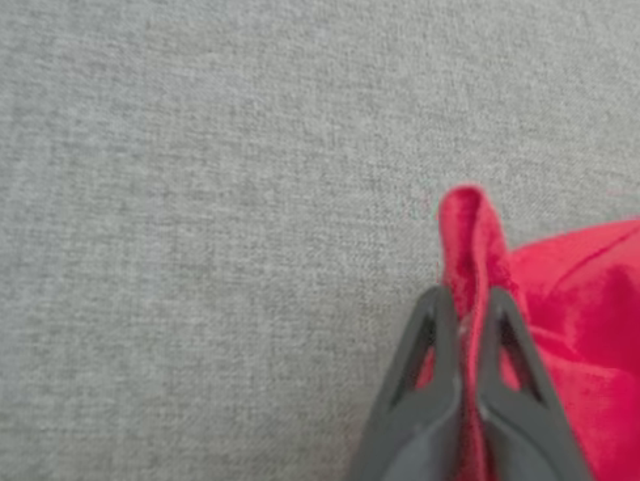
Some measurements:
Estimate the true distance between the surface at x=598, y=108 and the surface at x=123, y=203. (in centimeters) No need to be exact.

14

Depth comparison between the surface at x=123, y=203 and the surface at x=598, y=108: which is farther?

surface at x=598, y=108

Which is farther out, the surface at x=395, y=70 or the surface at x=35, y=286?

surface at x=395, y=70

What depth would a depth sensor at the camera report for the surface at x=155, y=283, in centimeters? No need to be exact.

13

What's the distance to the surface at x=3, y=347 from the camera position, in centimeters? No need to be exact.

12

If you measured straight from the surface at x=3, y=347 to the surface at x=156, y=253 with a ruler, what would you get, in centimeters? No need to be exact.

3

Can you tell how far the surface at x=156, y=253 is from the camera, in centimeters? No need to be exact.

14

